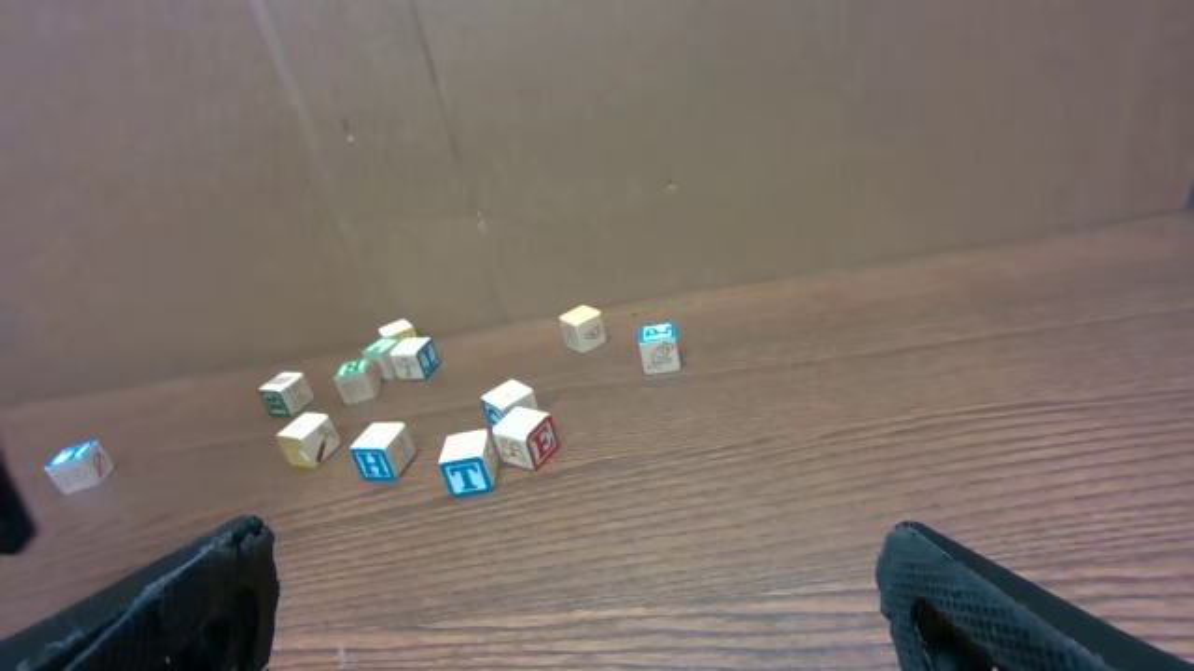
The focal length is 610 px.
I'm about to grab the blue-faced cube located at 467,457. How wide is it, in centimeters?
3.8

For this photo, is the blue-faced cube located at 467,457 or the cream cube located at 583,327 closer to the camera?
blue-faced cube

